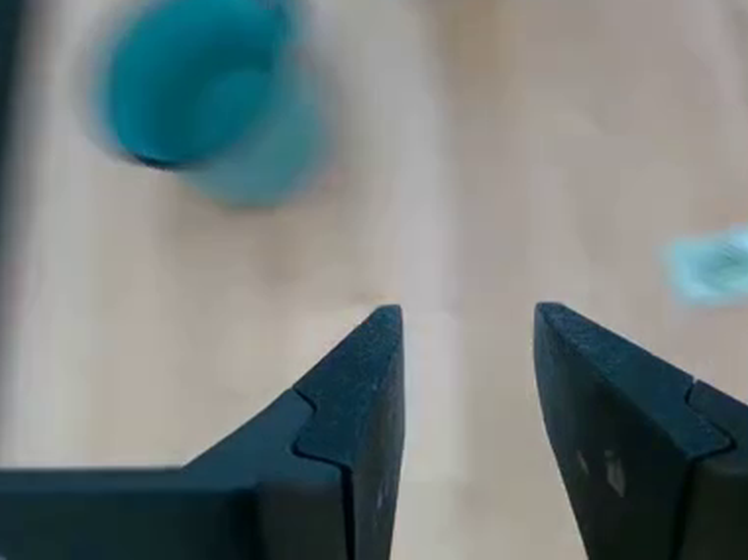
Measured against the claw, the teal mug lies left.
The axial distance from the jaws to the teal mug is 32.2 cm.
